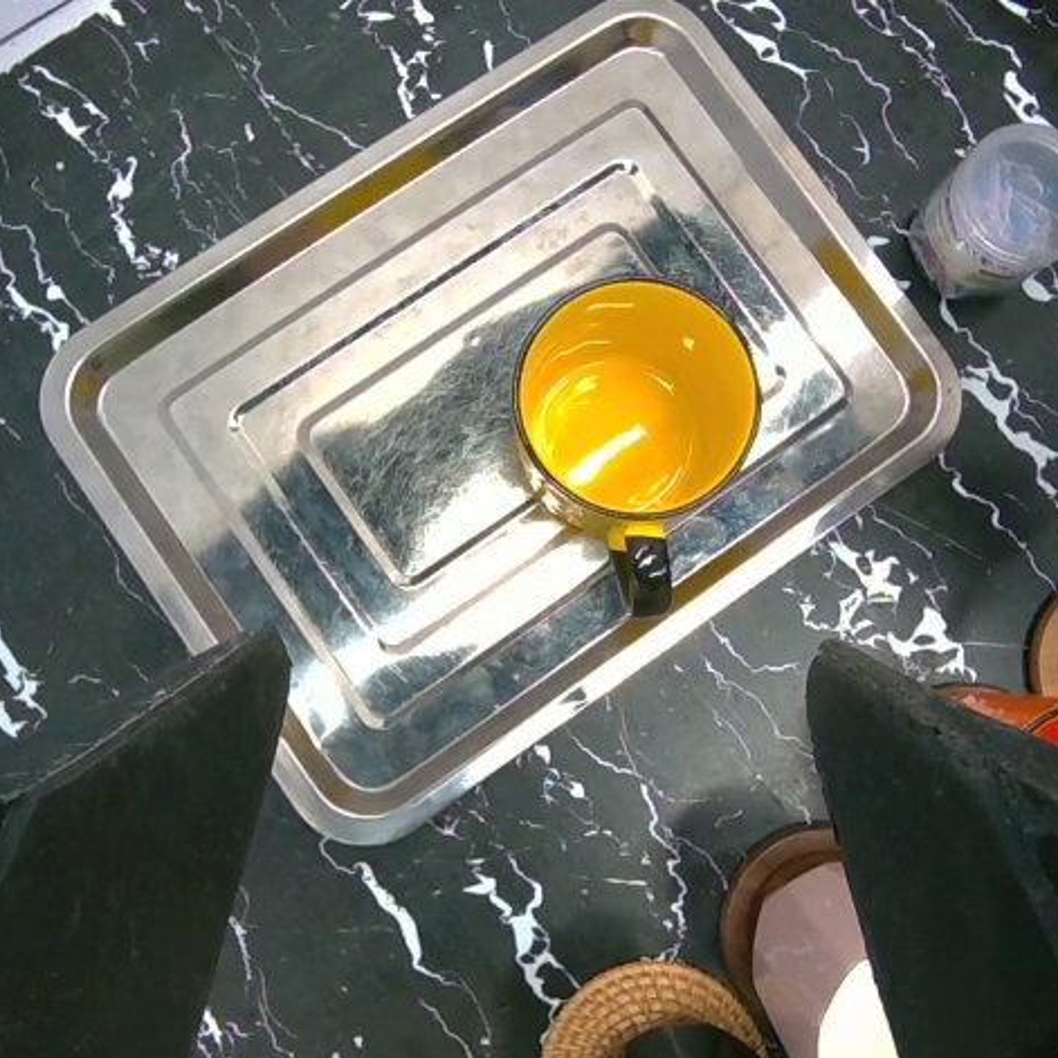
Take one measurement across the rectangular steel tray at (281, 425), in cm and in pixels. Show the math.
Actual span ≈ 34.9 cm
Edges: (176, 628), (825, 189)
Span in the image = √((825 − 176)² + (628 − 189)²) = 784 px
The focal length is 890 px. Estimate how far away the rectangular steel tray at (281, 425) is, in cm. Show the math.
Distance = focal length × actual span / span in the image = 890 × 34.9 / 784 = 39.6 cm
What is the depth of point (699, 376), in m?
0.355
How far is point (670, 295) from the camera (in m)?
0.319
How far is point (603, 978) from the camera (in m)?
0.371
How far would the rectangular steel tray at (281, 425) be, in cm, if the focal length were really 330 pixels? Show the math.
Distance = focal length × actual span / span in the image = 330 × 34.9 / 784 = 14.7 cm
